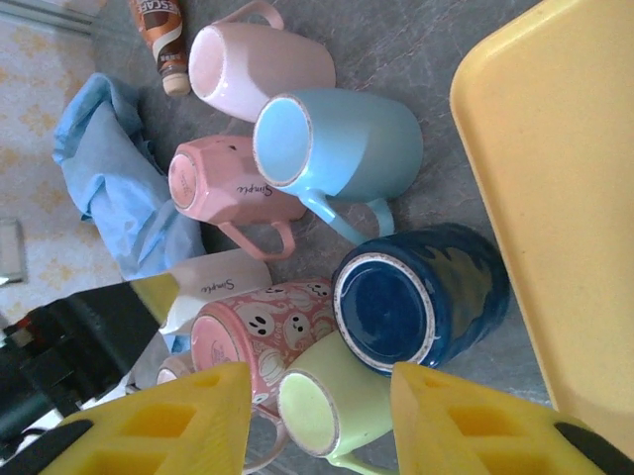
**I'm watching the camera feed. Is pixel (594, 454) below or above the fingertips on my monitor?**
below

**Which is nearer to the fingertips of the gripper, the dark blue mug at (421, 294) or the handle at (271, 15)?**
dark blue mug

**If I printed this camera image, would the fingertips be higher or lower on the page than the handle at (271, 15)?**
lower

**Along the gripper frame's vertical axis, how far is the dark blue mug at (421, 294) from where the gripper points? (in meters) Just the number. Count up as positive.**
-0.05

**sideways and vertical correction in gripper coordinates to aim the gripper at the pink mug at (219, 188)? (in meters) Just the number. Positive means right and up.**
-0.08, -0.03

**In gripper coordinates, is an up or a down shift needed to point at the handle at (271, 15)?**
up

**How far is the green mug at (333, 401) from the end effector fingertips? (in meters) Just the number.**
0.16

